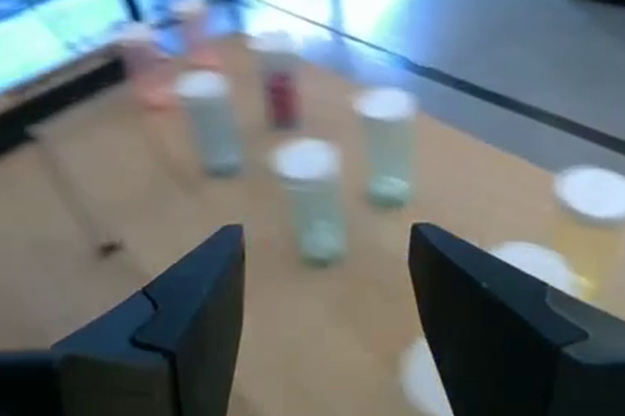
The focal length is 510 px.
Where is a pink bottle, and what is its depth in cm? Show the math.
Position in the image: (148, 66)
Opposite edges: (135, 22), (163, 107)
Size in pixels = √((163 − 135)² + (107 − 22)²) = 89 px
True size ≈ 6.5 cm
Depth = focal length × true size / size in pixels = 510 × 6.5 / 89 = 37.2 cm
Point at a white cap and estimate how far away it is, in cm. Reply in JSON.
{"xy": [597, 193], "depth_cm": 17.9}
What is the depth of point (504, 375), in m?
0.07
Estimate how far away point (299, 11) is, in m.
2.75
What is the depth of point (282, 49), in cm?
30.5
